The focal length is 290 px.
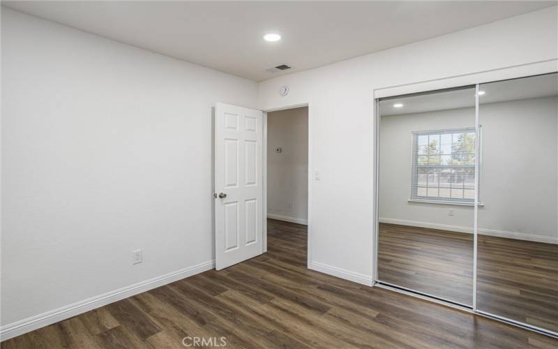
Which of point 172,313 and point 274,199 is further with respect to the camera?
point 274,199

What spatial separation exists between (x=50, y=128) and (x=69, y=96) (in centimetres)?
32

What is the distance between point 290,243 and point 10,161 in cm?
363

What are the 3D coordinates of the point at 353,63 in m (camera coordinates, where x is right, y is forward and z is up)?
(0.84, 3.22, 1.24)

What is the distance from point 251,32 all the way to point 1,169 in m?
2.25

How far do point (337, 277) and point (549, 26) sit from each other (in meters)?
2.95

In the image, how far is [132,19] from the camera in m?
2.35

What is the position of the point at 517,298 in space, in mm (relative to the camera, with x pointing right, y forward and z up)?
(2103, 2533, -1093)

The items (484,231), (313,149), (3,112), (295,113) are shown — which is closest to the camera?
(3,112)

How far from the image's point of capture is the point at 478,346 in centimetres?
207

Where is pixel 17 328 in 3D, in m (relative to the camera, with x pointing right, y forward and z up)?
(-2.02, 2.22, -1.19)

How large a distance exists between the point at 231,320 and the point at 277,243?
7.75 ft

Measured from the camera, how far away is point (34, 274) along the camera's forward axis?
2.31m

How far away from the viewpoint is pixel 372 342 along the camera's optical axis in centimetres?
214

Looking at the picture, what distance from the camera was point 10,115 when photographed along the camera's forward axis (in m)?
2.18

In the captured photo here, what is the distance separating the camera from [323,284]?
10.4 ft

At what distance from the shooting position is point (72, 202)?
250cm

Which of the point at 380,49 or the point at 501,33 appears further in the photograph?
the point at 380,49

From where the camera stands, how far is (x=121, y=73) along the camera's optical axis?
2799 mm

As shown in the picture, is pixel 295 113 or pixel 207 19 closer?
pixel 207 19

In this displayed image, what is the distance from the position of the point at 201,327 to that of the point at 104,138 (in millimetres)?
1905

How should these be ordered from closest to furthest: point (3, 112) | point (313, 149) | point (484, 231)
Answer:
point (3, 112) → point (484, 231) → point (313, 149)

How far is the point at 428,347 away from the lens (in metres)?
2.07
